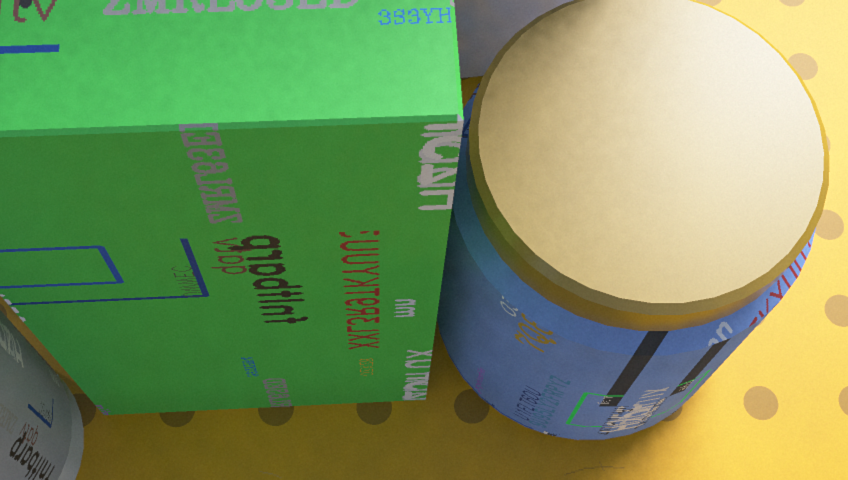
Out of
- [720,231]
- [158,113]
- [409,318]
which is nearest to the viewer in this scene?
[158,113]

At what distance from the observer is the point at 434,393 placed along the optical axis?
359mm

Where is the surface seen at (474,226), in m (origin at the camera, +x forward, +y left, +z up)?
(0.279, -0.012, 0.003)

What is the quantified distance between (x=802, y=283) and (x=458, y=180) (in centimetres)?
14.6

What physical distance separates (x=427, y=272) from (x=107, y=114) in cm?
8.8

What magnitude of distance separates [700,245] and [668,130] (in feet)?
0.093

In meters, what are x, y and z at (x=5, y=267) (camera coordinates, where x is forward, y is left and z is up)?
(0.242, 0.084, -0.006)

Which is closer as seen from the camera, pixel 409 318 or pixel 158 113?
pixel 158 113

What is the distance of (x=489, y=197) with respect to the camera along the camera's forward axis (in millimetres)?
264

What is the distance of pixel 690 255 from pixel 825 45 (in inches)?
7.23

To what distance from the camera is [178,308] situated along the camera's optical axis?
0.270m

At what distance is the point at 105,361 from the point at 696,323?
0.146m

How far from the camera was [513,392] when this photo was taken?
32.8 cm

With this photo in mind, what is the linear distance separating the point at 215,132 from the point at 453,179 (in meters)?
0.045

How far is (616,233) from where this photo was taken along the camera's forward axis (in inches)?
10.28

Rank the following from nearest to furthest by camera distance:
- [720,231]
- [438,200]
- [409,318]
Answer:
[438,200], [720,231], [409,318]

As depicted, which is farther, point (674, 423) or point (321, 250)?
point (674, 423)

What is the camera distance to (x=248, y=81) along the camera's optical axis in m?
0.195

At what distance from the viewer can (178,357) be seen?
305 millimetres

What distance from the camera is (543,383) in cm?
30.8

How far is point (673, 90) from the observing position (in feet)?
0.902

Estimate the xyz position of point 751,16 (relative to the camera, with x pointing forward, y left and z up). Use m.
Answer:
(0.413, -0.112, 0.077)
